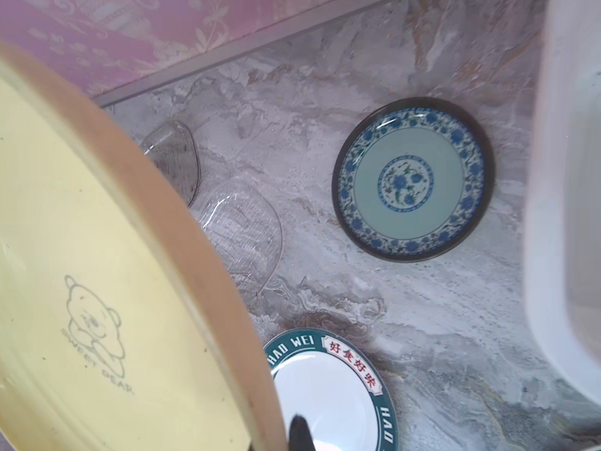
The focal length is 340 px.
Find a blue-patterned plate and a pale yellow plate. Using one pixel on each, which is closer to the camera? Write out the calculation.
Blue-patterned plate: pixel (413, 175), depth ≈ 34.1 cm
Pale yellow plate: pixel (59, 263), depth ≈ 12.6 cm
Compare the depths: 12.6 < 34.1
Answer: pale yellow plate
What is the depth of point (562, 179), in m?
0.14
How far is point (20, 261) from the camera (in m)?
0.14
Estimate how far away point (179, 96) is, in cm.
53.6
